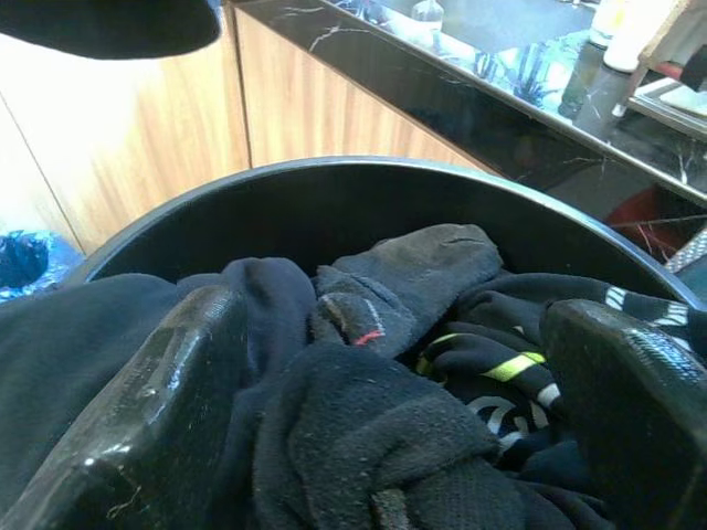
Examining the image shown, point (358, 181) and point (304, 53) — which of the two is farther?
point (304, 53)

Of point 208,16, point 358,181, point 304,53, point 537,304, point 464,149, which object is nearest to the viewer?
point 208,16

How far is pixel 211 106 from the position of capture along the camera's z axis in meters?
1.22

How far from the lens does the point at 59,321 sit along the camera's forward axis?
130mm

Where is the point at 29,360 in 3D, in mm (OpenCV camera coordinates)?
(-88, 25, 120)

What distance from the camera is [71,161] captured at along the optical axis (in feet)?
3.59

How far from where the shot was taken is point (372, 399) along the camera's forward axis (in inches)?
4.15

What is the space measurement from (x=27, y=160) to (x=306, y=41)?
2.340 feet

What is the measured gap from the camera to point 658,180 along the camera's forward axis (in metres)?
0.44

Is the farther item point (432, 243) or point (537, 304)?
point (432, 243)

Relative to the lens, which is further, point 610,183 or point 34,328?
point 610,183

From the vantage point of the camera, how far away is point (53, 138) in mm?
1034

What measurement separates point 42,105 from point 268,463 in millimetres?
1169

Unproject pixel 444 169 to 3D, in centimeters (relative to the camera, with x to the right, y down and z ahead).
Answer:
(5.4, -5.9, 26.7)

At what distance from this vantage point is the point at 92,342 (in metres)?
0.13

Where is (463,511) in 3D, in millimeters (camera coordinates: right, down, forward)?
(23, 52, 94)

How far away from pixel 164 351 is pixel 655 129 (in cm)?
58.5

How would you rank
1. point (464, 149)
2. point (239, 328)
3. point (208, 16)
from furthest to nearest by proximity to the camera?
point (464, 149), point (208, 16), point (239, 328)

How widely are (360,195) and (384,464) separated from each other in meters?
0.21

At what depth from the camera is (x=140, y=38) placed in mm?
158

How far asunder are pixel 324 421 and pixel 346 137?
0.84 m

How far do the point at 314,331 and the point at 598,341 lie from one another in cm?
13.5

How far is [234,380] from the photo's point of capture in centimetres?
8.9
